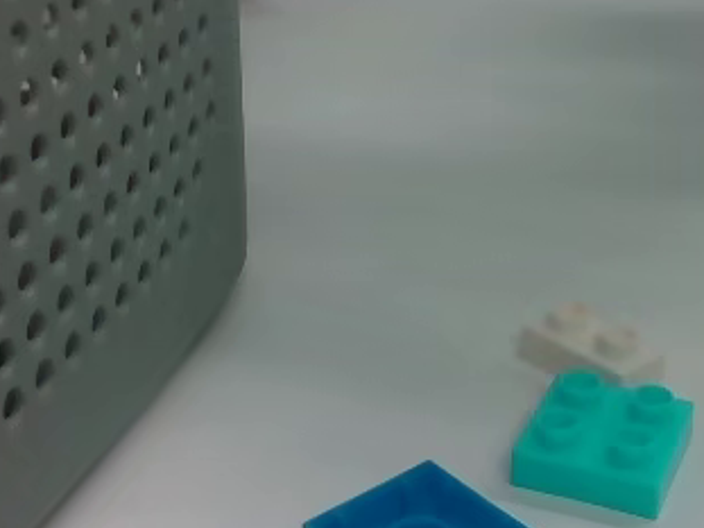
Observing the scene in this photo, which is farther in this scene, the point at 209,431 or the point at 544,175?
the point at 544,175

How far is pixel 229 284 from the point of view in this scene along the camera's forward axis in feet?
1.119

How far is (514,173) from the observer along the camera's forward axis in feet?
1.386

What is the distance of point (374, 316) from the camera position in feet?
1.144

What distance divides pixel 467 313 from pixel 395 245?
0.042 m

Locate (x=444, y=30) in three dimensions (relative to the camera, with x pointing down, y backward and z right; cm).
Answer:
(-9.2, -54.3, 3.7)

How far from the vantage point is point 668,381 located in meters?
0.317

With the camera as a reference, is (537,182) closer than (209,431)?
No

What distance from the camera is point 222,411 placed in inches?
12.36

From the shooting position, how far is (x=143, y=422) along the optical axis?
1.018 ft

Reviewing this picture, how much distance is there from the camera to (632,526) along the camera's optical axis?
0.892ft

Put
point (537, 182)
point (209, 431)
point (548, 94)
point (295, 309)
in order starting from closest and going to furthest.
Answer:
point (209, 431) < point (295, 309) < point (537, 182) < point (548, 94)

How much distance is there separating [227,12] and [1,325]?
0.351ft

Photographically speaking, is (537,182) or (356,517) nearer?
(356,517)

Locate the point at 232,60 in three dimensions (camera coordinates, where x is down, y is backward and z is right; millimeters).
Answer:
(-47, -322, -28)

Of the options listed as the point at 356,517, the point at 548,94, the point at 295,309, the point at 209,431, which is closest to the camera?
the point at 356,517

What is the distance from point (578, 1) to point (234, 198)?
28.1cm

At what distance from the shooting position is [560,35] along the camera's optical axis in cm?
53.4

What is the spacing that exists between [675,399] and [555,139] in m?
0.171

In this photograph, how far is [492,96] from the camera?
1.577ft

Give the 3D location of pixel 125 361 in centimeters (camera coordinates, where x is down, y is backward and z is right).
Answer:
(2.0, -28.7, -4.7)

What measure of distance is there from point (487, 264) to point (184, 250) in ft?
0.317

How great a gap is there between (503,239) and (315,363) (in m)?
0.081
